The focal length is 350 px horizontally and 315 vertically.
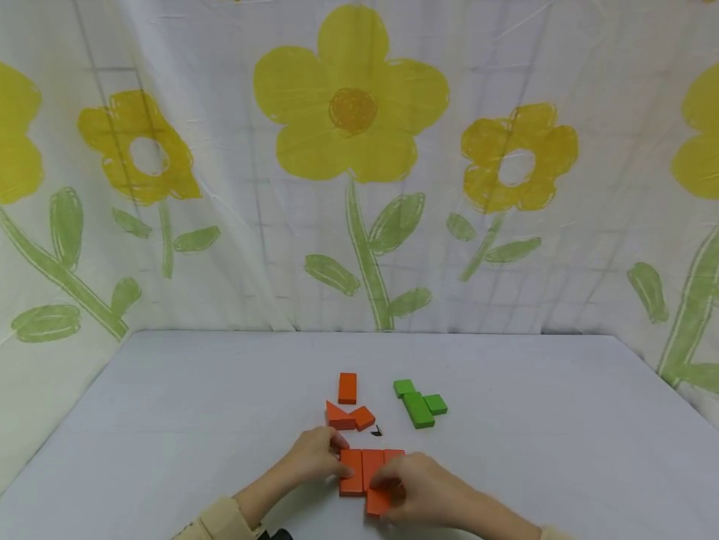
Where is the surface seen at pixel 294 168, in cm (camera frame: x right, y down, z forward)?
(-10.2, -17.5, 54.6)

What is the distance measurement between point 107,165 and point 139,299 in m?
0.289

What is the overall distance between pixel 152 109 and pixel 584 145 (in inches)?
25.12

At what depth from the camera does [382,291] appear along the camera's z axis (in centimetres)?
69.2

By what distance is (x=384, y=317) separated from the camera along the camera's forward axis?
0.727m

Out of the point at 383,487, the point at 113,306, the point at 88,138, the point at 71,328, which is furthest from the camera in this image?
the point at 113,306

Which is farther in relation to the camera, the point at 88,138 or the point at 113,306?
the point at 113,306

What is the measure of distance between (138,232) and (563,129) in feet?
2.250

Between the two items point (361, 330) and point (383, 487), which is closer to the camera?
point (383, 487)

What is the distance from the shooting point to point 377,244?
63.6 centimetres

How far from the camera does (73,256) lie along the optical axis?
0.539m

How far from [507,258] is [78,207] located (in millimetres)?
731

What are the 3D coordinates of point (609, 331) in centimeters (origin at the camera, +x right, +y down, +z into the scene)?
(49.6, 13.7, 76.2)

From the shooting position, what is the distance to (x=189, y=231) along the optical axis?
0.587 meters

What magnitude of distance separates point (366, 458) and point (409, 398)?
13.0 cm

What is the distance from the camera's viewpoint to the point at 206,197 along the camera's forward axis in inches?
21.40

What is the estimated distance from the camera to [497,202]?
60.7 centimetres

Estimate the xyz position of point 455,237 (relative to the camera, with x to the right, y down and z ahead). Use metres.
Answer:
(0.167, -0.063, 0.645)

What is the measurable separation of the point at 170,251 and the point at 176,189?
127 millimetres

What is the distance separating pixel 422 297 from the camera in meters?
0.687

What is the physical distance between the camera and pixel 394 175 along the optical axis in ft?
1.853

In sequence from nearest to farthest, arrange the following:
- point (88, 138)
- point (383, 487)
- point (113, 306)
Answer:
1. point (383, 487)
2. point (88, 138)
3. point (113, 306)

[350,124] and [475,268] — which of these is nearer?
[350,124]
